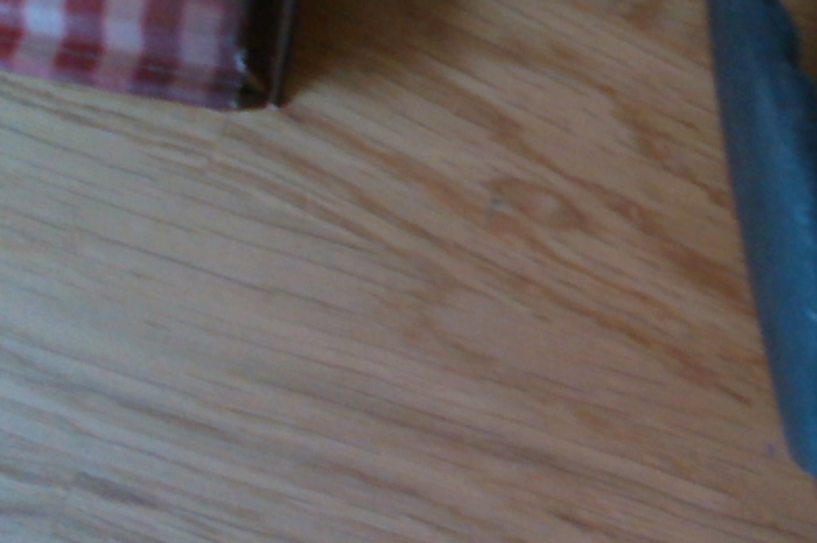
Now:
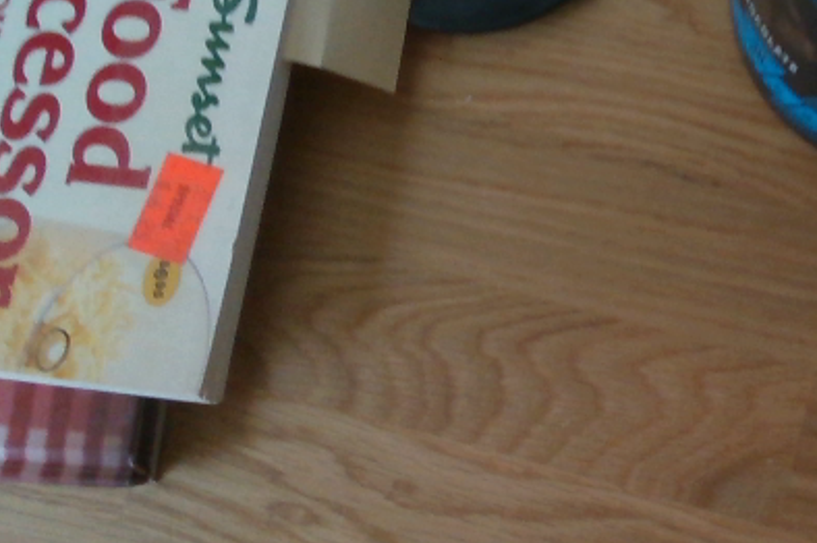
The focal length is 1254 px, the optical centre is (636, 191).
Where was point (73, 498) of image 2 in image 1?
[117, 117]
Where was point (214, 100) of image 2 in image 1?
out of view
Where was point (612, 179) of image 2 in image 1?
out of view
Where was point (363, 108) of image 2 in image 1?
out of view
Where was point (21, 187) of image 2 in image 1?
out of view
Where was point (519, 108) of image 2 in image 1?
out of view
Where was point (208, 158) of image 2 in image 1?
out of view
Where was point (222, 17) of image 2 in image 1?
out of view
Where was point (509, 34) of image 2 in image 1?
out of view
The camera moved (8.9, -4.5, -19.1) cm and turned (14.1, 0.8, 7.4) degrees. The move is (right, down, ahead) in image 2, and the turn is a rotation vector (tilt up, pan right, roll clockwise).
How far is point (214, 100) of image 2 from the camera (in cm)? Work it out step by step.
Same point in image 1: out of view, so can't triangulate
Depth ≈ 38.2 cm
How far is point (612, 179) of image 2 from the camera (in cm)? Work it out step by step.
Same point in image 1: out of view, so can't triangulate
Depth ≈ 41.2 cm
